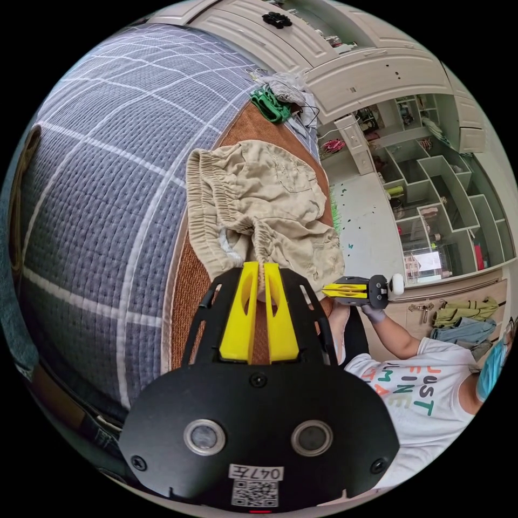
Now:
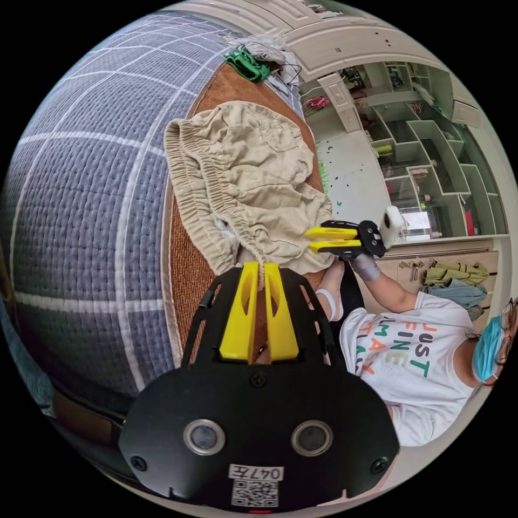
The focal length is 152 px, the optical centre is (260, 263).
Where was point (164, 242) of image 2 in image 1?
[173, 266]
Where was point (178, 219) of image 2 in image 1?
[189, 247]
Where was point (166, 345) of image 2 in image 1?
[156, 360]
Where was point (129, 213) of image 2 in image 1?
[145, 234]
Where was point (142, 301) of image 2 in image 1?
[142, 315]
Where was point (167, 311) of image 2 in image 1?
[164, 330]
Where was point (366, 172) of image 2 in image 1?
[377, 215]
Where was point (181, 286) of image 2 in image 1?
[181, 309]
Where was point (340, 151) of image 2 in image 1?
[353, 194]
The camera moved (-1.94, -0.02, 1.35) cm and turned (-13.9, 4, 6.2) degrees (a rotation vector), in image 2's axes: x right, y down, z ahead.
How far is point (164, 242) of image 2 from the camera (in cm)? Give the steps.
In image 1: (173, 266)
Lens distortion: too large to triangulate
Estimated depth ~ 24.7 cm
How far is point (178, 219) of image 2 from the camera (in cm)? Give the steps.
In image 1: (189, 247)
Lens distortion: too large to triangulate
Estimated depth ~ 27.2 cm
